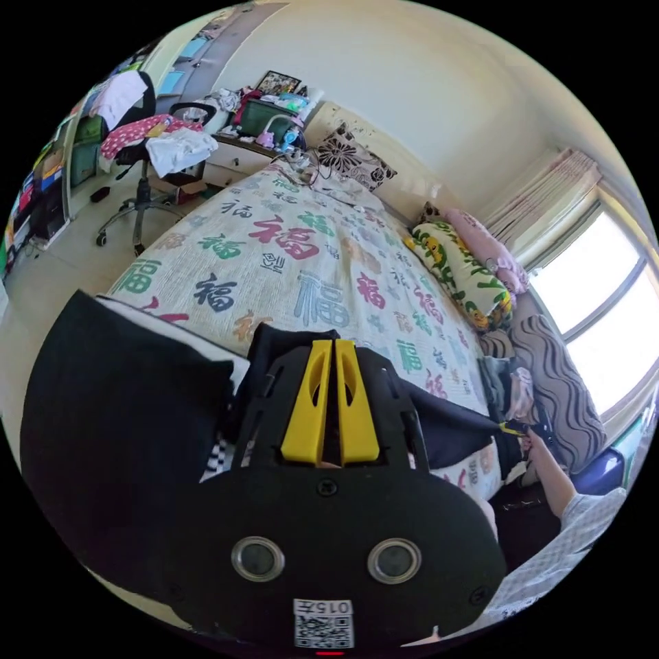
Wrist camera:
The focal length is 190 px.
Roughly how far is pixel (237,185) from pixel (404,325) in the actual scene? Give it in centimeters. No need to be exact. -> 94 centimetres
Camera-to-pixel (239,400) range? Give it in centimeters. No need to be exact. -> 24 centimetres
What is the depth separation between pixel (311,276) and pixel (445,206), the farther of the two? Give it in centimeters. No need to be exact. -> 123 centimetres
Which sits further from the lens, pixel (237,185) or pixel (232,180)? -> pixel (232,180)
Could you check if pixel (185,440) is closer to the camera than 9.5 centimetres? Answer yes or no. -> no
Pixel (311,276) to pixel (445,206), how far? Give it in centimeters. No need to be exact. -> 231 centimetres
How long would a straight line from pixel (232,180) to pixel (185,440) be? Give it in centimeters. No need to be exact. -> 190 centimetres
Is pixel (404,325) at less than 31 centimetres from the camera? Answer yes or no. -> no
